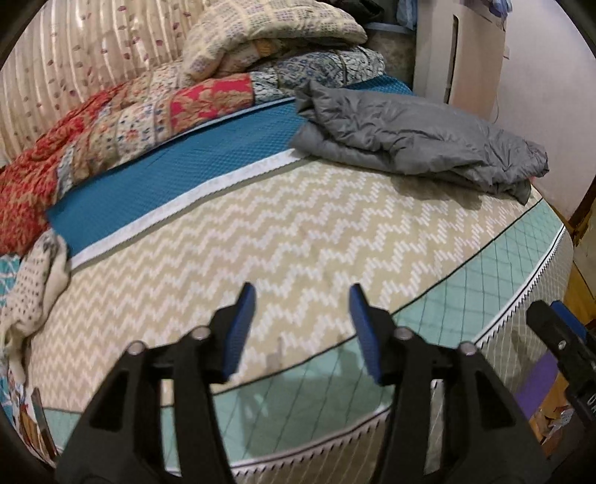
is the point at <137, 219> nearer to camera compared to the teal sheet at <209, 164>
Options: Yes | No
Yes
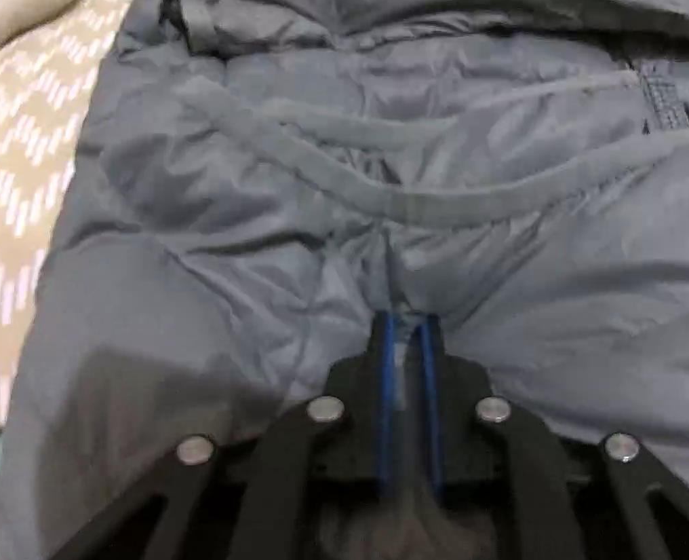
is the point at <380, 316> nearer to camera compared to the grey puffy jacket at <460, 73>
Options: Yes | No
Yes
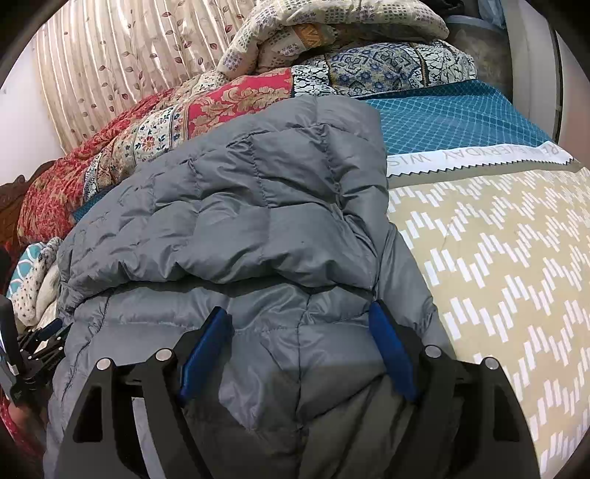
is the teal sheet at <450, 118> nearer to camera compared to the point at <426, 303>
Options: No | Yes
No
